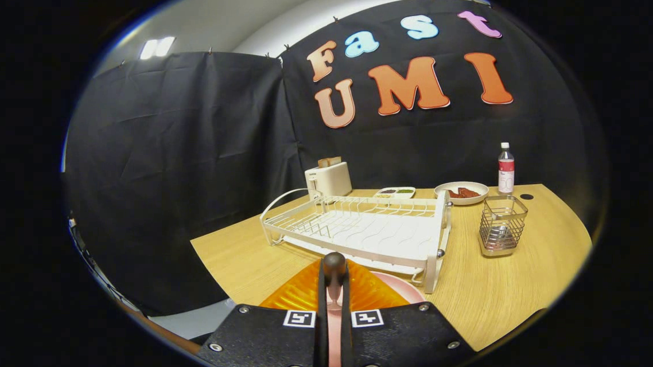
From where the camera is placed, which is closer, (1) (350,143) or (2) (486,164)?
(2) (486,164)

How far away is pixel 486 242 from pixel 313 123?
1081 millimetres

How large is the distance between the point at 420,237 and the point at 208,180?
1012 millimetres

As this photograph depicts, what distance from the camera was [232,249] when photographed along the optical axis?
0.443 metres

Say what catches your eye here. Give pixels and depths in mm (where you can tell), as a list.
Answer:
- plate [401,285]
- rack [361,231]: 433 mm
- bowl [462,192]: 501 mm
- bottle [506,168]
- small tray [396,192]: 673 mm
- toaster [328,179]: 693 mm

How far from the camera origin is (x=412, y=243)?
0.334 m

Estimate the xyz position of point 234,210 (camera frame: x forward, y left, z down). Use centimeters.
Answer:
(98.1, 53.0, 17.8)

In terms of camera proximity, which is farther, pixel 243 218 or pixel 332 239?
pixel 243 218

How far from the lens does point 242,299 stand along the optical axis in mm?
242

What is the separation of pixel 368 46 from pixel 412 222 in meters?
1.000

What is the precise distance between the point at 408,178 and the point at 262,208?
0.838 meters

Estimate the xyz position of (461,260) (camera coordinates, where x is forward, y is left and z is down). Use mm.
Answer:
(236, -231, 152)

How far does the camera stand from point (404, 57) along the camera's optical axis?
62.8 cm

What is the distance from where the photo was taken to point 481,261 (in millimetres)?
207

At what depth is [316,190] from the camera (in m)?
0.714

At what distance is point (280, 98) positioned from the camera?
1.153 m

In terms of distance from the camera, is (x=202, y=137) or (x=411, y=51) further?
(x=202, y=137)

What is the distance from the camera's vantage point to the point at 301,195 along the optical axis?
1.187 meters
